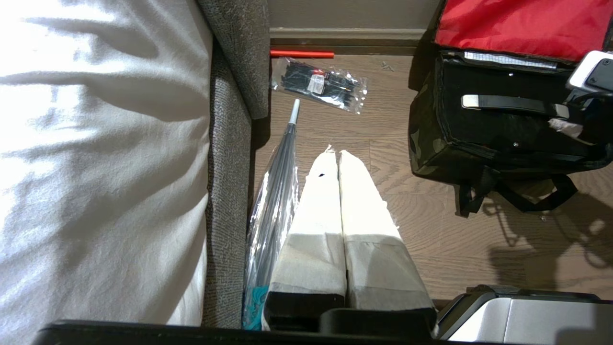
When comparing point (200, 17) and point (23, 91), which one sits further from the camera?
point (200, 17)

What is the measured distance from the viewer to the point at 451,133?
572mm

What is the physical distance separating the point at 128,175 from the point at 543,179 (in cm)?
83.5

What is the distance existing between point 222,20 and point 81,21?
0.200 m

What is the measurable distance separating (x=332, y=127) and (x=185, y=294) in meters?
0.543

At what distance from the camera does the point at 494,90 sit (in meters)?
0.606

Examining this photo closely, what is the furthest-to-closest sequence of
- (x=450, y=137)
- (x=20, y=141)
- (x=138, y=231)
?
(x=450, y=137) → (x=138, y=231) → (x=20, y=141)

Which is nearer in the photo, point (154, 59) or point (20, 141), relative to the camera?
point (20, 141)

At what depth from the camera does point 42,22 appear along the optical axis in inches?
6.25

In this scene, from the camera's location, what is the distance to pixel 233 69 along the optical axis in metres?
0.445

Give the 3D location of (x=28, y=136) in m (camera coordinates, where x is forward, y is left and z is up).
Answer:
(0.149, 0.134, 0.021)

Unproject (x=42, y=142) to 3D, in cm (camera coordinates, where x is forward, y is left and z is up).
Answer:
(15.3, 13.1, 1.9)

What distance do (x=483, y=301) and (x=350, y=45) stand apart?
2.060ft

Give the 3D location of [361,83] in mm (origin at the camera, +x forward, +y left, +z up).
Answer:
(773, -143, 239)

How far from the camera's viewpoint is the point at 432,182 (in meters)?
0.707

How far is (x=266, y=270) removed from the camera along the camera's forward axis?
59.4cm

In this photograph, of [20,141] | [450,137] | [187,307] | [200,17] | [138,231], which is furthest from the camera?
[450,137]

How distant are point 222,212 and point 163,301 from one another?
0.172 meters

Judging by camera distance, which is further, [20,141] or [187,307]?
[187,307]

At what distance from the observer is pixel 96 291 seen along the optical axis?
7.02 inches

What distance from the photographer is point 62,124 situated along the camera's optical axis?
0.162m

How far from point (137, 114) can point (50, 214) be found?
93 millimetres

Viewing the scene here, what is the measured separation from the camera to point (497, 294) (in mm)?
406
